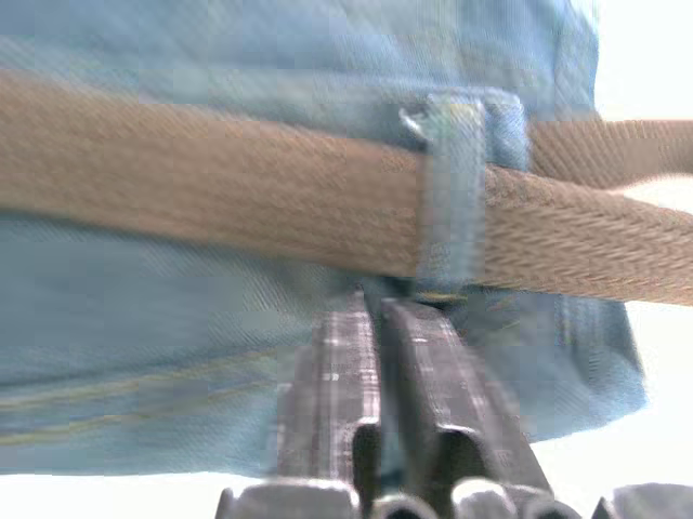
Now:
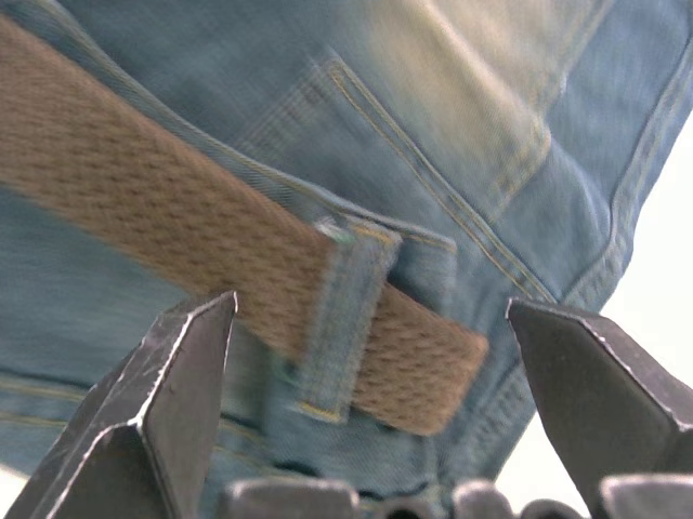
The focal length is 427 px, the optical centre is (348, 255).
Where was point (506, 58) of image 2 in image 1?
out of view
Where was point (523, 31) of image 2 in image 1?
out of view
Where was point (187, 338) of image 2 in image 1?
on the gripper
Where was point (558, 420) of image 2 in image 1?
on the gripper
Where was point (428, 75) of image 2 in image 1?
out of view
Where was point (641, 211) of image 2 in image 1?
out of view
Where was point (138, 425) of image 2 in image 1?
on the gripper
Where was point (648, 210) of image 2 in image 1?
out of view
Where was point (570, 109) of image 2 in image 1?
out of view
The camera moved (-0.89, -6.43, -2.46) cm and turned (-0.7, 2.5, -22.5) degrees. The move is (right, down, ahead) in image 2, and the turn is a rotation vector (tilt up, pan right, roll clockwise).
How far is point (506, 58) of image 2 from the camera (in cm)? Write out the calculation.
Same point in image 1: out of view, so can't triangulate
Estimated depth: about 17.9 cm
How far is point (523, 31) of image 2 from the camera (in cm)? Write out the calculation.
Same point in image 1: out of view, so can't triangulate
Estimated depth: about 18.4 cm
